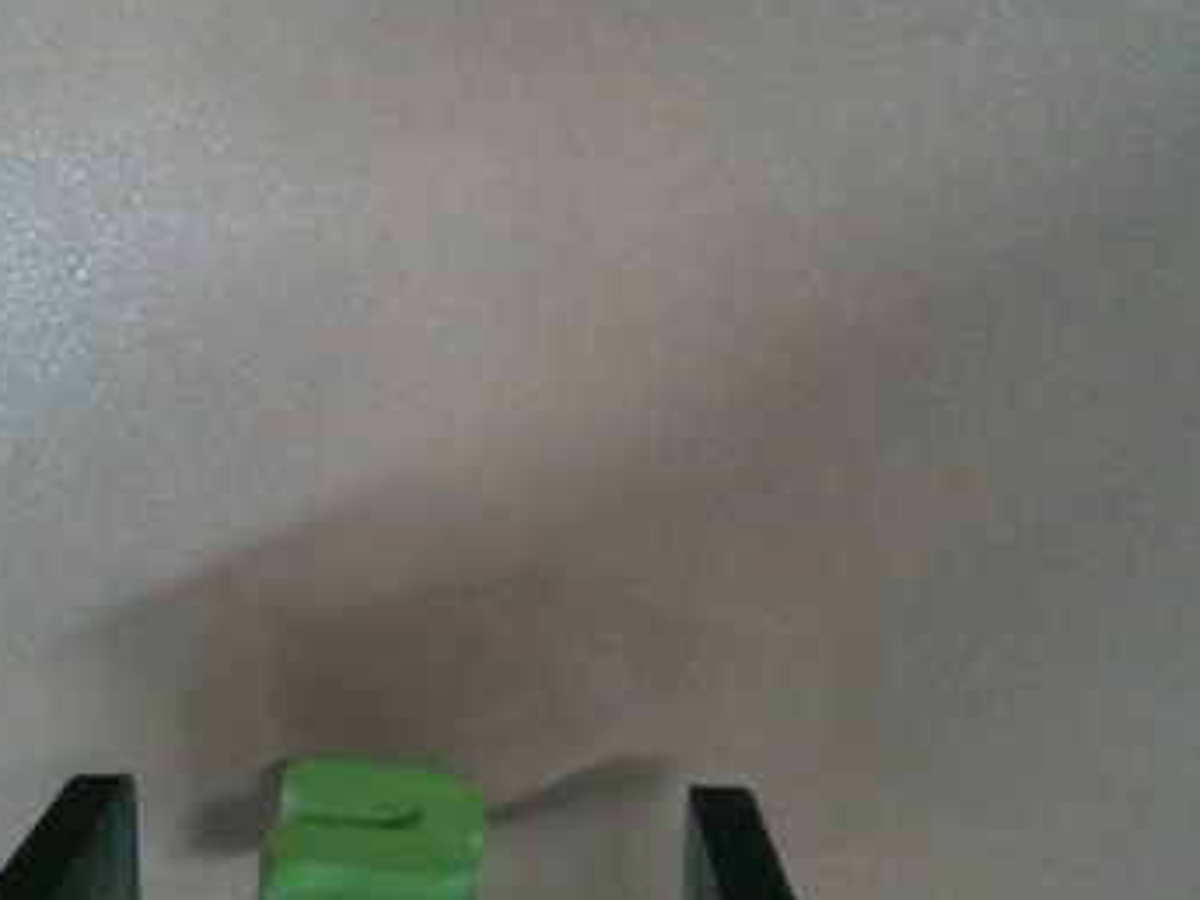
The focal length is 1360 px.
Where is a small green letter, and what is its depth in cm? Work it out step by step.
Position in the image: (372, 845)
Edge pixels: (262, 834), (482, 858)
Apparent size = √((482 - 262)² + (858 - 834)²) = 221 px
Physical size ≈ 2.5 cm
Distance = focal length × physical size / apparent size = 1360 × 2.5 / 221 = 15.4 cm
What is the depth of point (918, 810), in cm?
16.8
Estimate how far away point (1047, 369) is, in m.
0.16
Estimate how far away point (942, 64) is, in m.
0.15
